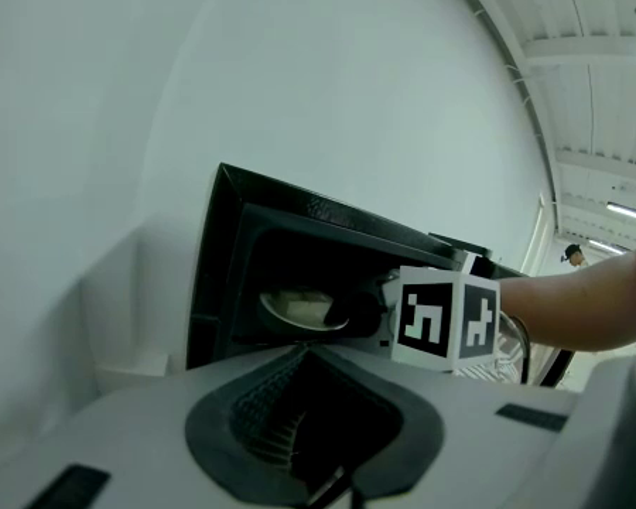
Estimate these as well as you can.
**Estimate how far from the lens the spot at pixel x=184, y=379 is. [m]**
0.067

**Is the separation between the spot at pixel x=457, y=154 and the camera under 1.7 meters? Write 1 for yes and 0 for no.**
1

